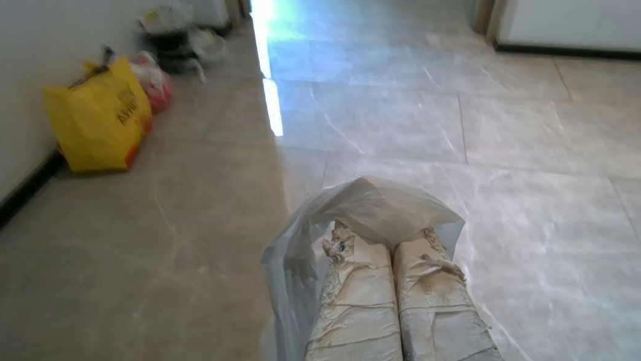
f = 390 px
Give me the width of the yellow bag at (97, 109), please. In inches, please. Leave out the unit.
10.8
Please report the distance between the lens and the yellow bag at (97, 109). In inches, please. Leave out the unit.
40.4
